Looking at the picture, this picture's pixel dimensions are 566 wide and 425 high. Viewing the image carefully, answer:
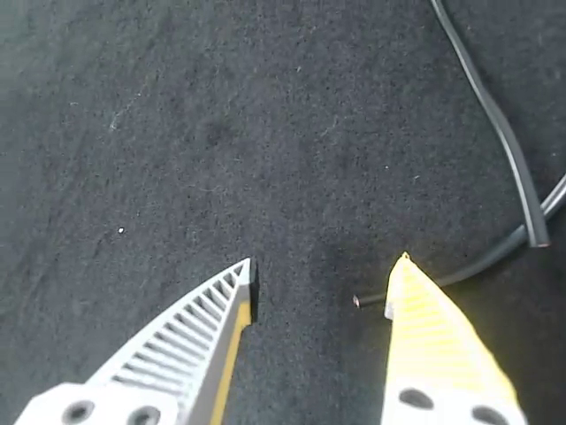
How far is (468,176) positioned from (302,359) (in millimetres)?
85

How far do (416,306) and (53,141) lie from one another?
187 mm

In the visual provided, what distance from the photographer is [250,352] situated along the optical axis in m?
0.150

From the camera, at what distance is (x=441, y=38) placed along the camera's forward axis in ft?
0.477

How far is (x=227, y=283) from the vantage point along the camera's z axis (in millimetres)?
114

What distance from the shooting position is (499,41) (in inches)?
5.46

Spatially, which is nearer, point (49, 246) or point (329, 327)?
point (329, 327)

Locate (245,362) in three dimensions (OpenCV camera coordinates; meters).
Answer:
(-0.010, 0.058, 0.150)

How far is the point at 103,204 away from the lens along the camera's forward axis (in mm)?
185

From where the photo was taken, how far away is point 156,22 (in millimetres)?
193

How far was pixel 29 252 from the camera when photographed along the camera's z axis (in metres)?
0.196

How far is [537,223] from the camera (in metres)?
0.124

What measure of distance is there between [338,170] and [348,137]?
0.013 meters

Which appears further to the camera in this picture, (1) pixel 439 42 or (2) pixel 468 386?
(1) pixel 439 42

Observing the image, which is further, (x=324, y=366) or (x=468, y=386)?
(x=324, y=366)

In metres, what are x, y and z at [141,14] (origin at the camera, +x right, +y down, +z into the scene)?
(-0.065, -0.094, 0.197)

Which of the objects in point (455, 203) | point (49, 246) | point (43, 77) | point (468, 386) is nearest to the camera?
point (468, 386)

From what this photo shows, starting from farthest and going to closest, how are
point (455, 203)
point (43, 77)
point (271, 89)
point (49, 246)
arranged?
1. point (43, 77)
2. point (49, 246)
3. point (271, 89)
4. point (455, 203)

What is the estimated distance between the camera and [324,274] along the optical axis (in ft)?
0.477

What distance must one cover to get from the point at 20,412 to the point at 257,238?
13.8cm

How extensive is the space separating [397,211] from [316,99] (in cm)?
5.4

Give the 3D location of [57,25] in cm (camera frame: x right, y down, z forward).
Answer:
(-11.6, -9.7, 21.7)

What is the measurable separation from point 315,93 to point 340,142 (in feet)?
0.076
